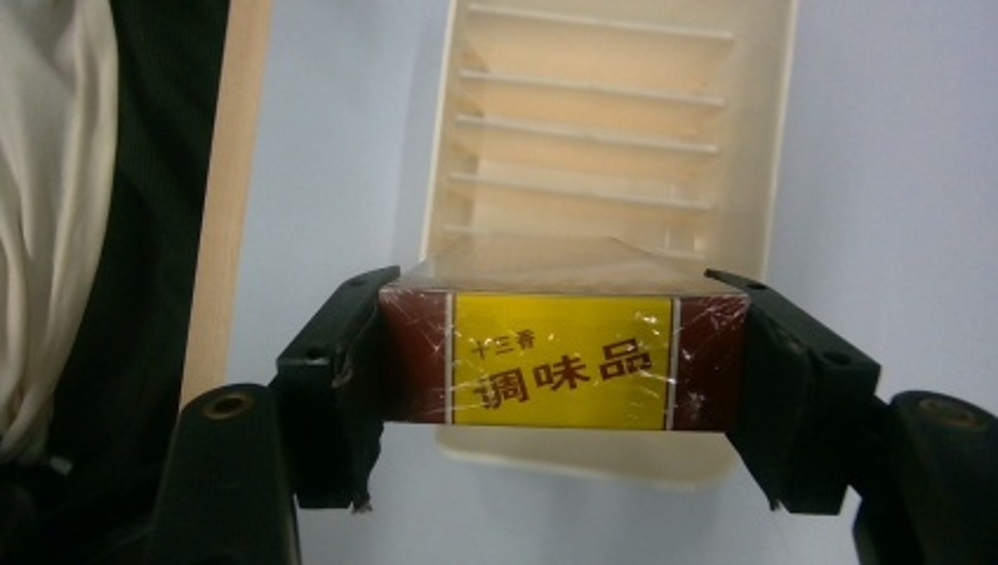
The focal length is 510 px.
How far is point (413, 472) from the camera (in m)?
0.30
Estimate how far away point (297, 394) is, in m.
0.07
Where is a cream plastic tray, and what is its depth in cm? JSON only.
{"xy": [667, 104], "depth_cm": 24.5}
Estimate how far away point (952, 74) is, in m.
0.29
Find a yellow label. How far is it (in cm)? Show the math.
Pixel: (559, 359)
Edge pixels: (452, 359), (666, 363)
Apparent size = sqrt((666 - 452)**2 + (363 - 359)**2) = 214 px
Real size ~ 3.4 cm
Depth = focal length * real size / apparent size = 510 * 3.4 / 214 = 8.1 cm
